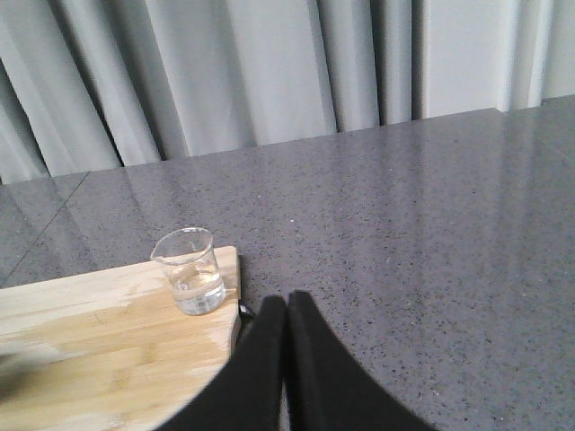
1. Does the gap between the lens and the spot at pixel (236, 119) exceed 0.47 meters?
yes
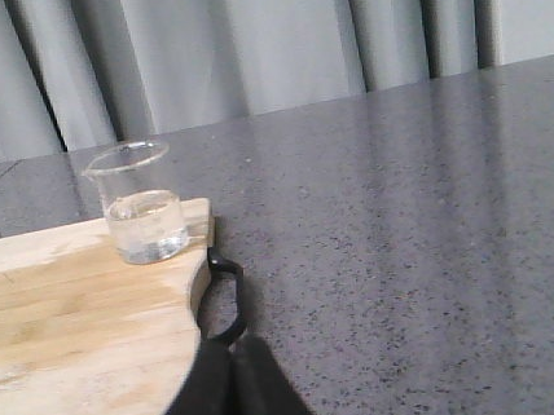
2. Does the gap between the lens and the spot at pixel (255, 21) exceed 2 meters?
no
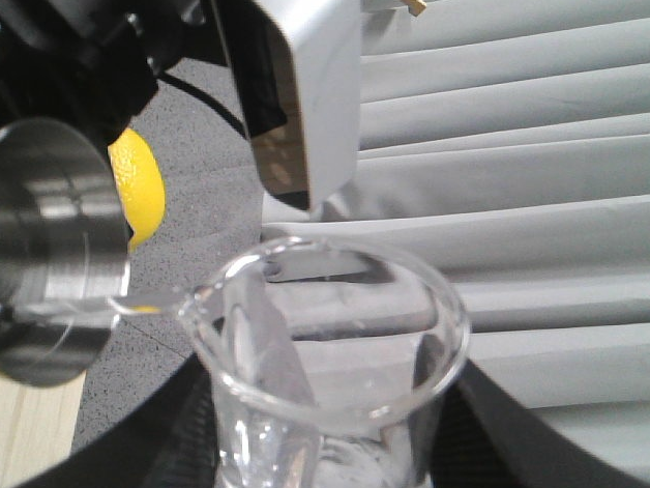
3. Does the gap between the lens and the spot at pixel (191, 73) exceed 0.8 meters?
no
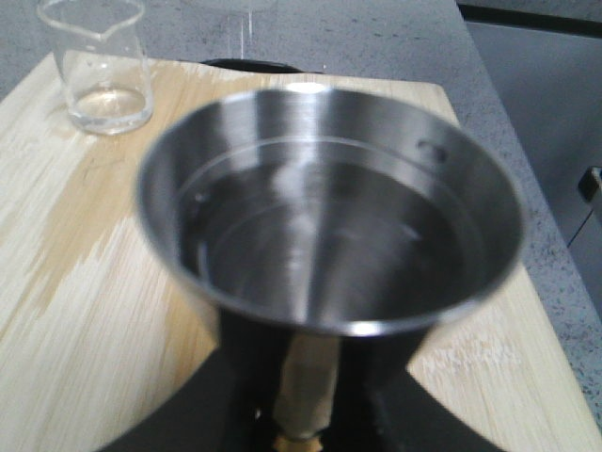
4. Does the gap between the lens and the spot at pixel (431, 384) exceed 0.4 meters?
no
